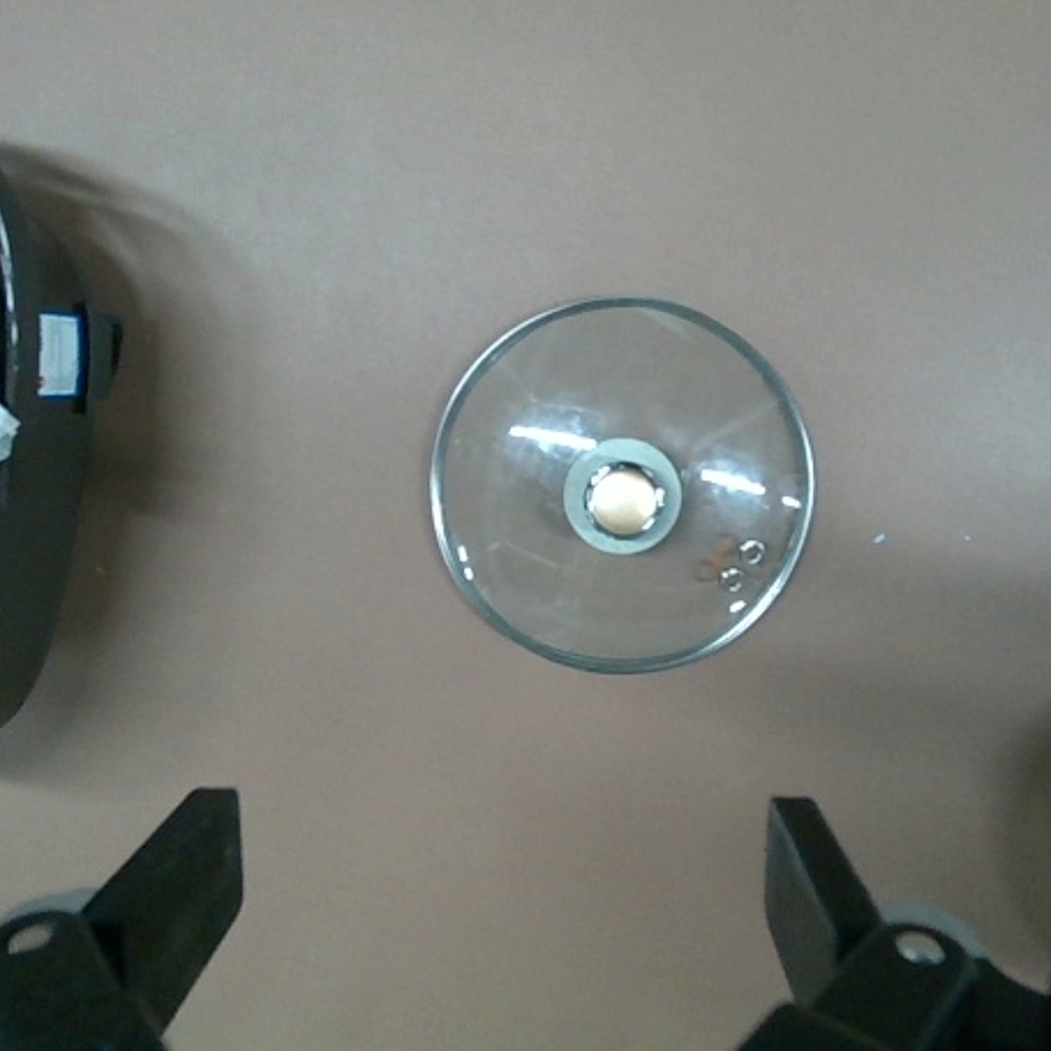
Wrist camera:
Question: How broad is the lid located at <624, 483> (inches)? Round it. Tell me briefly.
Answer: About 10 in, judging by the image.

